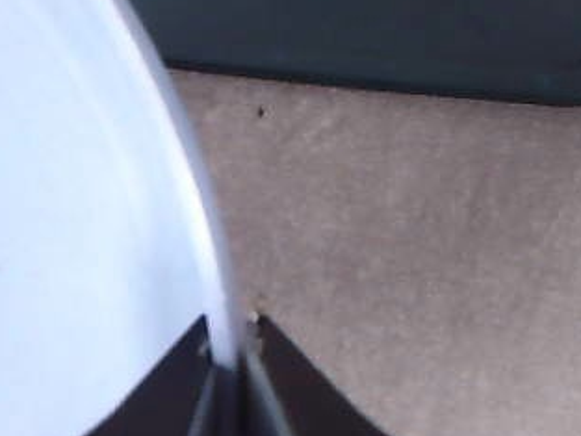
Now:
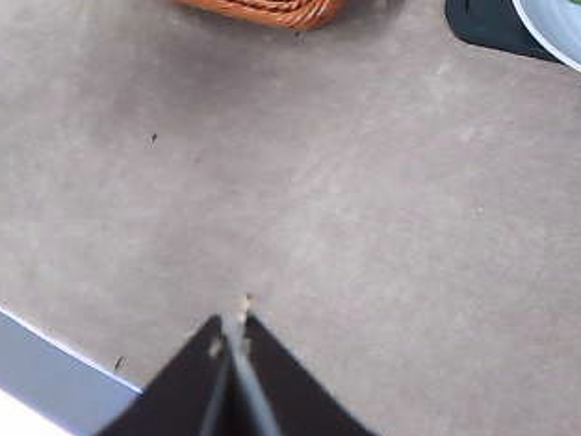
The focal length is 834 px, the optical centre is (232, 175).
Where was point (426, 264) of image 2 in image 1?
hidden
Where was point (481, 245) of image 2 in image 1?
hidden
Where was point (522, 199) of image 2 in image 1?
hidden
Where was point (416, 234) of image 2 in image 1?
hidden
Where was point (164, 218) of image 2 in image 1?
out of view
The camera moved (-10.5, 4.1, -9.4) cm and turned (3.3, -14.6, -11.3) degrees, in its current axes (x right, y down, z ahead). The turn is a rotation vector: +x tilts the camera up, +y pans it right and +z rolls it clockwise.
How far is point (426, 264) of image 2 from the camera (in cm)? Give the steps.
Match in image 1: hidden, so can't triangulate
Depth by eye ~ 45.5 cm
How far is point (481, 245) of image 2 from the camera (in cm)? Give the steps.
Match in image 1: hidden, so can't triangulate
Depth by eye ~ 44.5 cm
